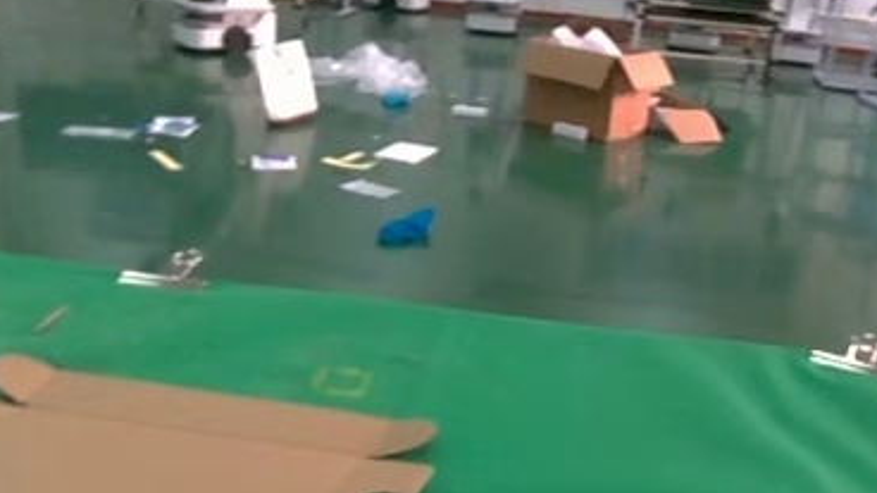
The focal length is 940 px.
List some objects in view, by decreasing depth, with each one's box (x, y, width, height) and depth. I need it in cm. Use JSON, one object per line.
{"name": "clear plastic bag", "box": [312, 43, 117, 55], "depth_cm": 501.7}
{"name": "open cardboard box", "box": [522, 38, 150, 103], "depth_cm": 425.6}
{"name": "metal clamp", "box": [117, 248, 90, 40], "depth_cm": 83.4}

